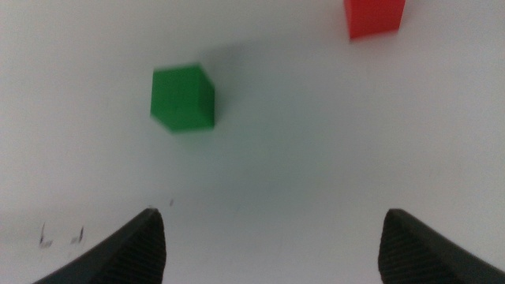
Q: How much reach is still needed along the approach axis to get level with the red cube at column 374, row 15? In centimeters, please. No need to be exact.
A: 28 centimeters
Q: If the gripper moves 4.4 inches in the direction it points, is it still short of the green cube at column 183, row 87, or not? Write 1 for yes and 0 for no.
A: 1
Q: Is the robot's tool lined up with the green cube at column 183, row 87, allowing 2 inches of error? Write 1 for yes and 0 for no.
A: 0
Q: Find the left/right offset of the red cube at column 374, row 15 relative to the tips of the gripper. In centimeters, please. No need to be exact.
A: 11 centimeters right
